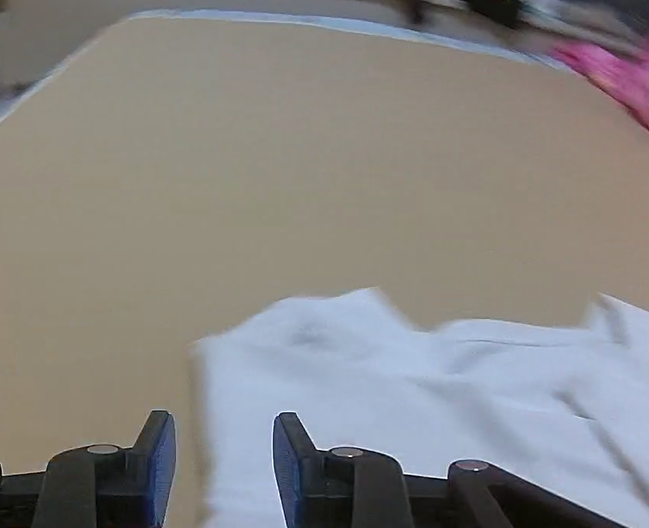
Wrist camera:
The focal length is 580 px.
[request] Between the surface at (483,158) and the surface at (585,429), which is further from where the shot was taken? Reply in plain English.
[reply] For the surface at (585,429) versus the surface at (483,158), the deeper object is the surface at (483,158).
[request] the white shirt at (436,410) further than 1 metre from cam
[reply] no
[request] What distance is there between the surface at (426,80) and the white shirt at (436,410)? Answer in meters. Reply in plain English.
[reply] The vector from the surface at (426,80) to the white shirt at (436,410) has a length of 0.851 metres.
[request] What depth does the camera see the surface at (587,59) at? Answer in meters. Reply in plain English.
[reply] Seen from the camera, the surface at (587,59) lies at a depth of 1.479 metres.
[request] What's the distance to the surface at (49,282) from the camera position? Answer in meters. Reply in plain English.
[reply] From the look of it, the surface at (49,282) is 0.458 metres from the camera.
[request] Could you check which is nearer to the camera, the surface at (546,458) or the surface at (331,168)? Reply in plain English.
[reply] Of the two, the surface at (546,458) and the surface at (331,168), the one nearest the camera is the surface at (546,458).
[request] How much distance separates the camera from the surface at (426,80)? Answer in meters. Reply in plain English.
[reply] The surface at (426,80) lies at roughly 1.090 metres from the camera.
